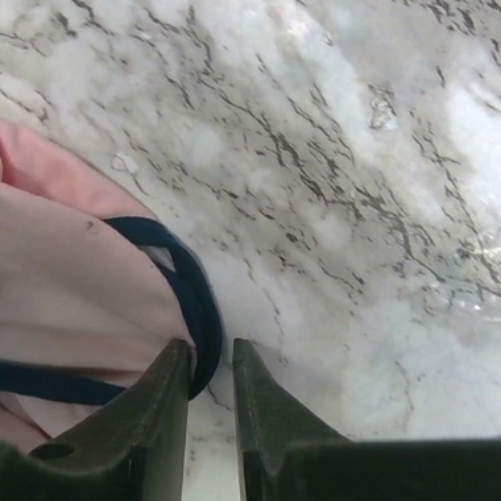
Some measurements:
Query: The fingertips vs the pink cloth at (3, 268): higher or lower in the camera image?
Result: Lower.
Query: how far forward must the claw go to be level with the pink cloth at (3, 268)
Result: 16 mm.
